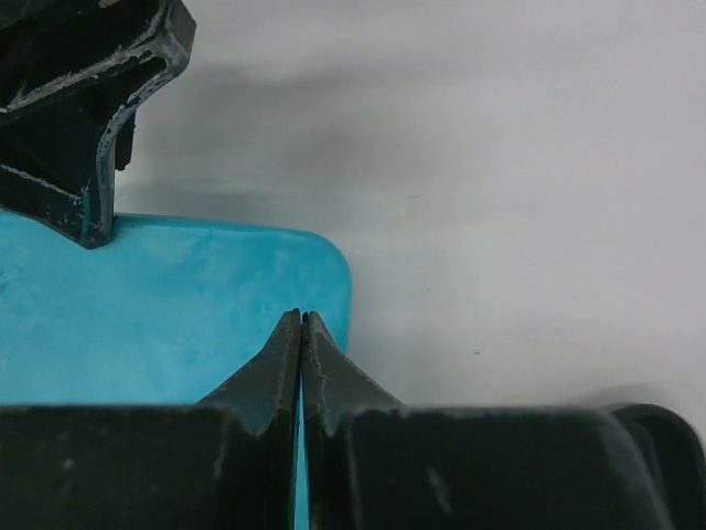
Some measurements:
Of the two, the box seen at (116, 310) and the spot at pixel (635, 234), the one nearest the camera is the box seen at (116, 310).
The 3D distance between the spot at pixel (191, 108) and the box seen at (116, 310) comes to 0.13 meters.
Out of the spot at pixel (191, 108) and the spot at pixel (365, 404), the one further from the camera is the spot at pixel (191, 108).
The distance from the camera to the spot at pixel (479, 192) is 0.30 meters.
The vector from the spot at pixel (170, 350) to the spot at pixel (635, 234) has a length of 0.29 meters.
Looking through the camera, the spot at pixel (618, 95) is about 0.31 meters away.
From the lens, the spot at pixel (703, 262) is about 0.33 meters away.
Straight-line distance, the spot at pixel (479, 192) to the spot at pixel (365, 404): 0.24 meters.
